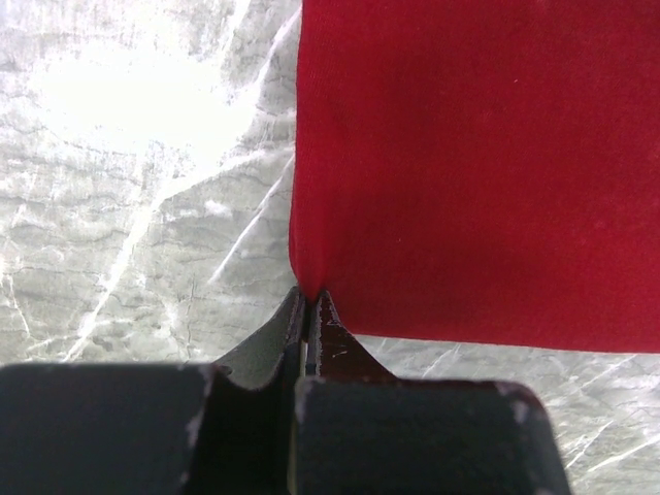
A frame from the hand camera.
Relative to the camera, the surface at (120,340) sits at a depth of 16.1 centimetres.
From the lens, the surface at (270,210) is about 13.5 centimetres away.
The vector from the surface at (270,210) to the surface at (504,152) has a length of 7.6 centimetres.
